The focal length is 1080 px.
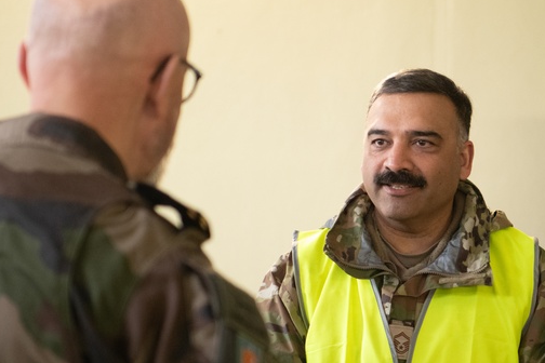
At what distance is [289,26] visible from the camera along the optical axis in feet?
11.7

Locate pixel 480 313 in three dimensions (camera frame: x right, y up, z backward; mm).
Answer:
(428, -272, -2192)

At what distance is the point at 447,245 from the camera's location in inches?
88.9

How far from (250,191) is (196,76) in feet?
7.12

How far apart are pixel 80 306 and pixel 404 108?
1.39m

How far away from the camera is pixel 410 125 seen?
236 centimetres

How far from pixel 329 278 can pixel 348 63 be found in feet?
4.89

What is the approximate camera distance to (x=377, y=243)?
2314mm

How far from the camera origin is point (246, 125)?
3.54 metres

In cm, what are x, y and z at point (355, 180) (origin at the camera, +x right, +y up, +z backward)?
(28, 0, -364)

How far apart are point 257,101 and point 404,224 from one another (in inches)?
52.0

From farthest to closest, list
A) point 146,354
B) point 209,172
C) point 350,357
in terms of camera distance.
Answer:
1. point 209,172
2. point 350,357
3. point 146,354

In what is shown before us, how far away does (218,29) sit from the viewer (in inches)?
137

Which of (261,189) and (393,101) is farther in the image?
(261,189)

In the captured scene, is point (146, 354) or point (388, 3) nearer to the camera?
point (146, 354)

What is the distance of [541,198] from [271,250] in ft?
3.44

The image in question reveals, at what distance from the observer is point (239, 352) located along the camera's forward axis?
115 centimetres

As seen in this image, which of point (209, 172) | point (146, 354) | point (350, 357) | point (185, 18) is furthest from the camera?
point (209, 172)

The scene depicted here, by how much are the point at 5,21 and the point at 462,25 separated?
1553 mm

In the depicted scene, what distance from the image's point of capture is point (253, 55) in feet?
11.6

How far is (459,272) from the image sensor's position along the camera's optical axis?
2206 millimetres

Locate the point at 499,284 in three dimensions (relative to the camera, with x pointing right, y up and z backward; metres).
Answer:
(0.47, -0.21, -2.22)

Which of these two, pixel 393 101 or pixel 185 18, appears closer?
pixel 185 18
